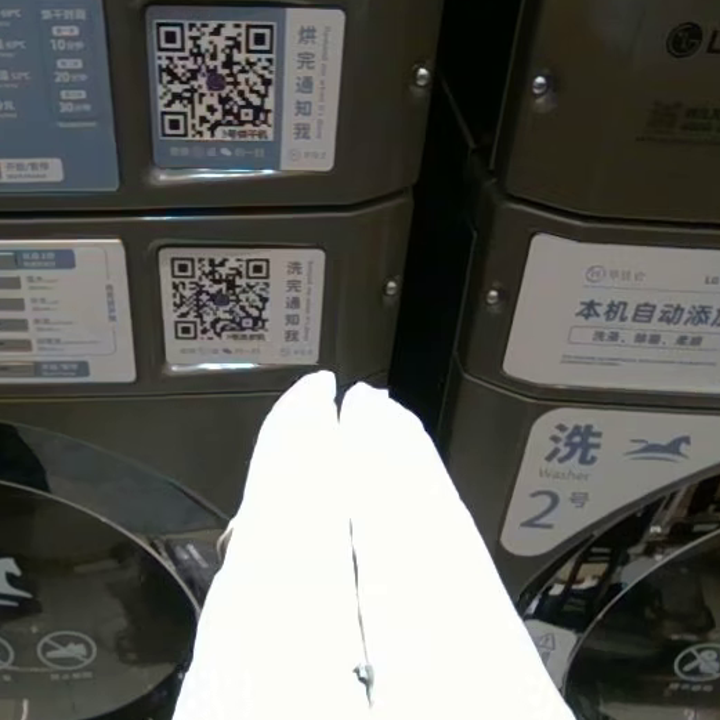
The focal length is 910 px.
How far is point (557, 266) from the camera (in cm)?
55.1
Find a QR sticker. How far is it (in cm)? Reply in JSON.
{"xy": [214, 53], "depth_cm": 46.6}
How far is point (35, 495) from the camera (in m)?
0.699
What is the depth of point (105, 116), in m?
0.481
